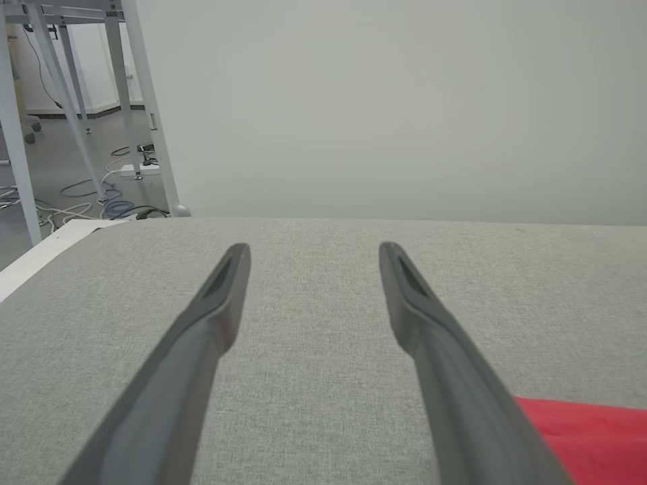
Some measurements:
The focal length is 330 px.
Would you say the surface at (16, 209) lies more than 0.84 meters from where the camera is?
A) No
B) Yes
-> B
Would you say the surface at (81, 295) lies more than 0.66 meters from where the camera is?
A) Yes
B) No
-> B
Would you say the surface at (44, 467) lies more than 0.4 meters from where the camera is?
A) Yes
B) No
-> B
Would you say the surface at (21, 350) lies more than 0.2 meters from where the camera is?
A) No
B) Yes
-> B
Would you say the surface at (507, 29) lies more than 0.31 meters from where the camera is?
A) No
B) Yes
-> B
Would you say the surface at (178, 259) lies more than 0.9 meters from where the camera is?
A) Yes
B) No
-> B
